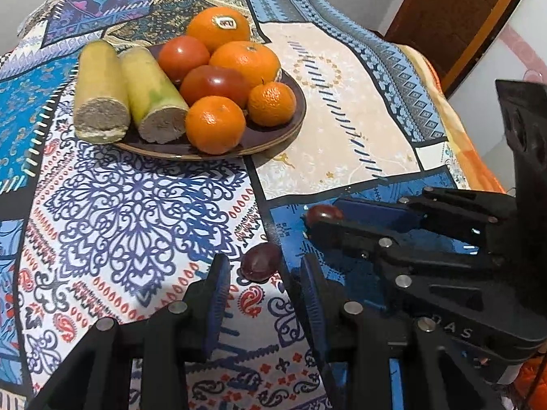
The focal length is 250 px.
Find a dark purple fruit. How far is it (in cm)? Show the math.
Position in the image: (260, 262)
Opposite edges: (249, 249), (273, 273)
Span in the image = √((273 − 249)² + (273 − 249)²) = 34 px
Real span ≈ 1.8 cm
Distance from the camera = focal length × real span ÷ span in the image = 250 × 1.8 ÷ 34 = 13.2 cm
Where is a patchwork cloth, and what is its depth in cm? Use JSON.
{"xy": [62, 232], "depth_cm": 11.4}
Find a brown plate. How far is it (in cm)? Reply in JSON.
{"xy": [258, 139], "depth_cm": 16.6}
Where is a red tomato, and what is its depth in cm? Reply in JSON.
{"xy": [206, 80], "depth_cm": 14.8}
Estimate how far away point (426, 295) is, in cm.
7.7
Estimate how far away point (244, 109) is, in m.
0.18
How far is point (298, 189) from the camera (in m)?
0.17
